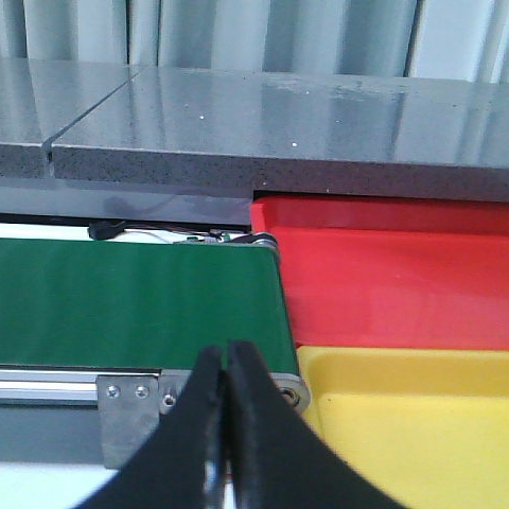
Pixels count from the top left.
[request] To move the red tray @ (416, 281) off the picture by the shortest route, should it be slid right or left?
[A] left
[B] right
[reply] B
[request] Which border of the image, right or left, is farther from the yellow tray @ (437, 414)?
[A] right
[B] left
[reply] B
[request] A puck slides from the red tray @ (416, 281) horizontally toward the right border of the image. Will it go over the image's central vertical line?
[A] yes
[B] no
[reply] B
